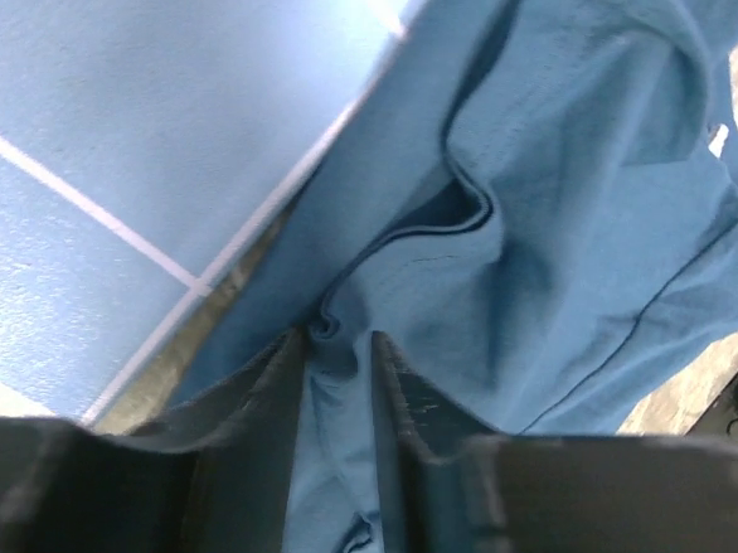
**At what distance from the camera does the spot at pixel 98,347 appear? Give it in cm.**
12.1

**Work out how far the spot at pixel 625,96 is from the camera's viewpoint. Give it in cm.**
12.5

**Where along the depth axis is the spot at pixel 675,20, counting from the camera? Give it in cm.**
11.6

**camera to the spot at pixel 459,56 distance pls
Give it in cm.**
12.7

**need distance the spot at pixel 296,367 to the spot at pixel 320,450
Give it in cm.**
5.5

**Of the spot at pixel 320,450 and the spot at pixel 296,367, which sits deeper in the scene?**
spot at pixel 320,450

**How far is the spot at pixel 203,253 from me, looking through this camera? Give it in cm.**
12.7

